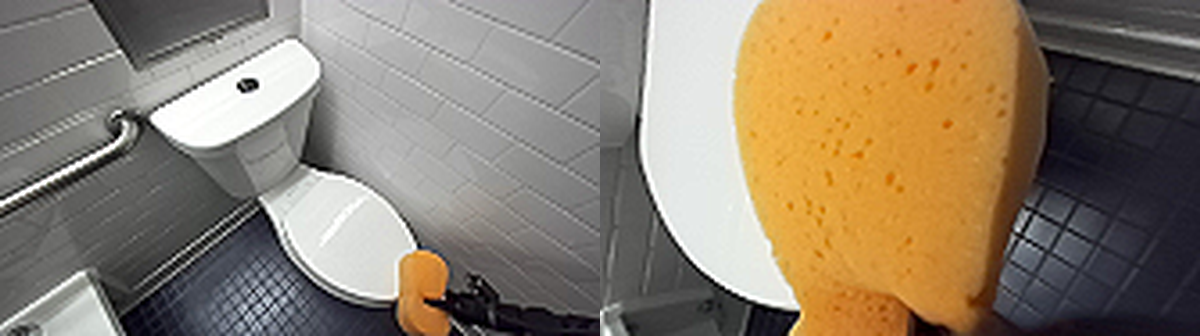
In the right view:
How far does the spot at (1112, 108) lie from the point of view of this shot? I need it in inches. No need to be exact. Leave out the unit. 19
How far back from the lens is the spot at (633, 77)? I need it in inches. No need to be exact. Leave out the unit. 19
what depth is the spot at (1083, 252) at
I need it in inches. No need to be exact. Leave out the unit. 20
